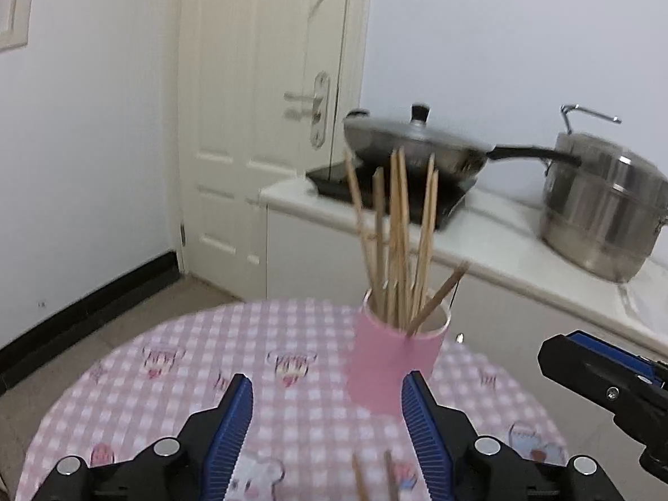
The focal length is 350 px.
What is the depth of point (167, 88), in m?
1.25
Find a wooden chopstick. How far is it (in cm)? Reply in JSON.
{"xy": [357, 470], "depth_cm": 27.5}
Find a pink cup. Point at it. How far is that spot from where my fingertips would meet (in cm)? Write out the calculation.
Where the fingertips would meet: at (326, 383), depth ≈ 13.1 cm
Pink cup: at (385, 354), depth ≈ 28.8 cm
Ahead = object depth - fingertip depth = 28.8 - 13.1 = 15.7 cm
Right of the fingertips ≈ 4.9 cm
Down from the fingertips ≈ 1.8 cm
Straight-line distance = √(ahead² + right² + down²) = √(15.7² + 4.9² + 1.8²) = 16.5 cm
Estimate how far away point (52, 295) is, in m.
1.18
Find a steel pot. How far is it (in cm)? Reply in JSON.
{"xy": [373, 138], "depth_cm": 59.6}
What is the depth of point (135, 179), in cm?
137.3
